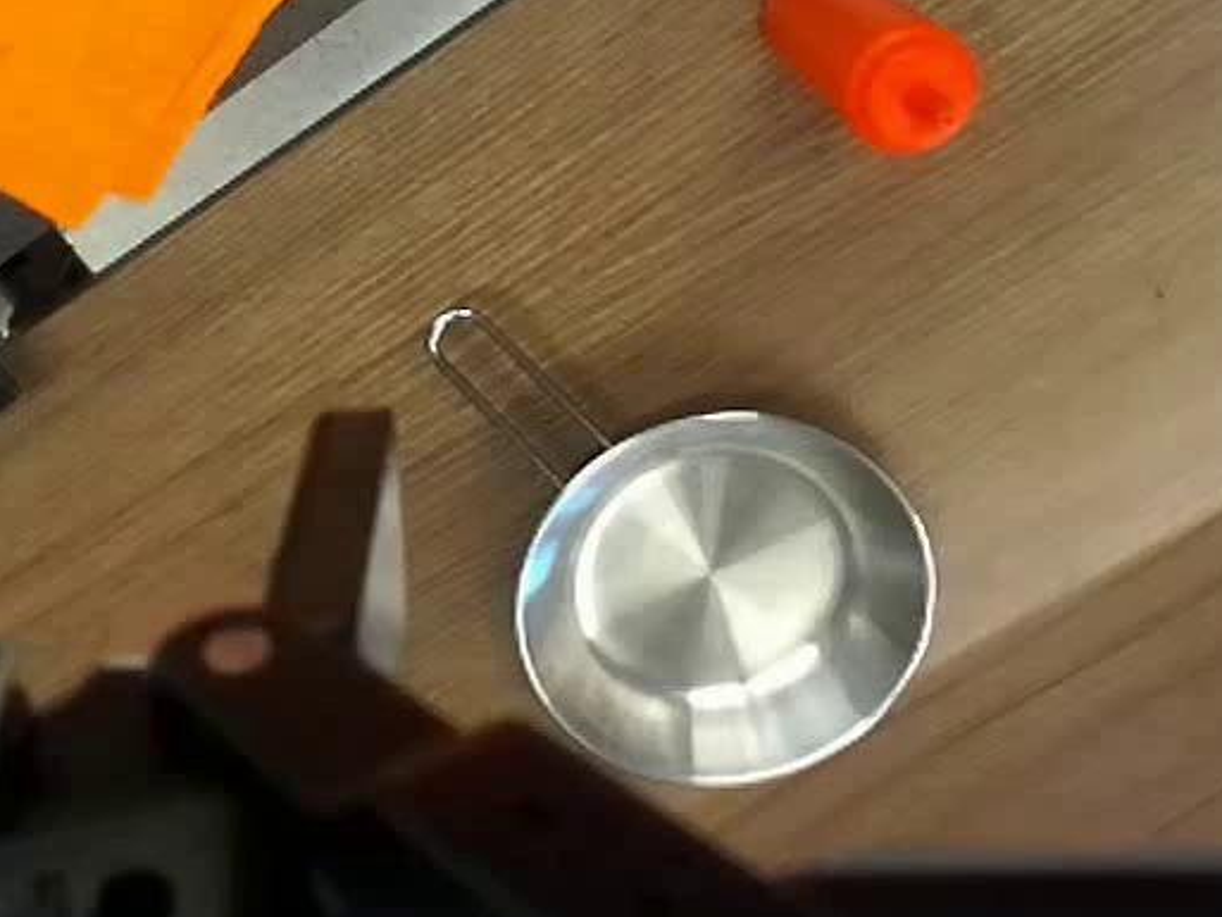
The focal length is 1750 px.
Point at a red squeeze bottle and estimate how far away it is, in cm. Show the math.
Pixel: (880, 60)
Edges: (825, 99), (912, 8)
Size in pixels = √((912 - 825)² + (99 - 8)²) = 126 px
Physical size ≈ 3.2 cm
Depth = focal length × physical size / size in pixels = 1750 × 3.2 / 126 = 44.4 cm
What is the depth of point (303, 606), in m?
0.122
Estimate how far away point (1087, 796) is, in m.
0.632
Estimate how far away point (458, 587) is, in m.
0.584
